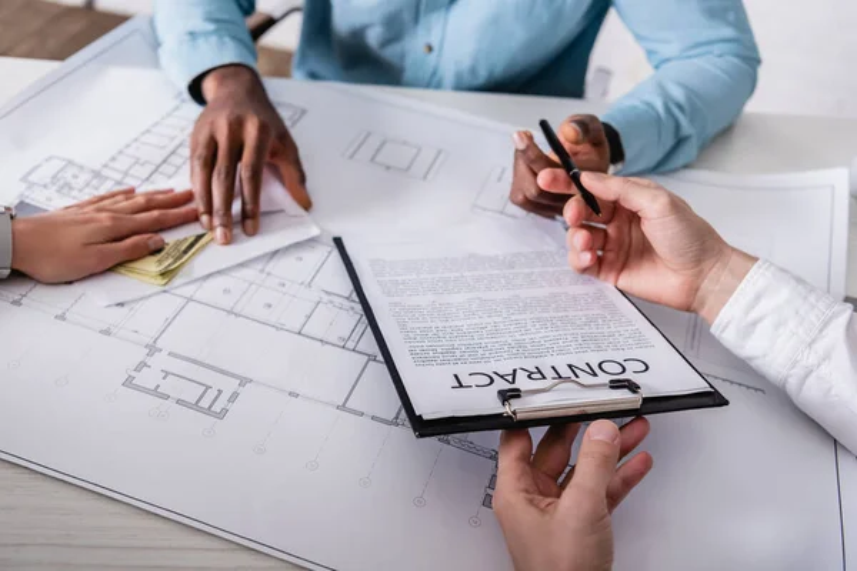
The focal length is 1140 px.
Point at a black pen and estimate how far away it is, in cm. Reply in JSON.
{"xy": [569, 166], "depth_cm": 97.5}
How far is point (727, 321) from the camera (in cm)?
89.2
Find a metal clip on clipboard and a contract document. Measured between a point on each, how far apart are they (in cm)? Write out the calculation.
Metal clip on clipboard: at (572, 406), depth ≈ 78.4 cm
Contract document: at (509, 331), depth ≈ 85.8 cm
Offset across the image ≈ 6.1 cm
Depth offset = 85.8 - 78.4 = 7.4 cm
Straight-line distance = √(offset across the image² + depth offset²) = √(6.1² + 7.4²) = 9.6 cm
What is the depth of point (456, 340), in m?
0.84
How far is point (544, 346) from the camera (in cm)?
84.8
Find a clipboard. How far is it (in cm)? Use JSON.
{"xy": [519, 397], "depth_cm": 79.0}
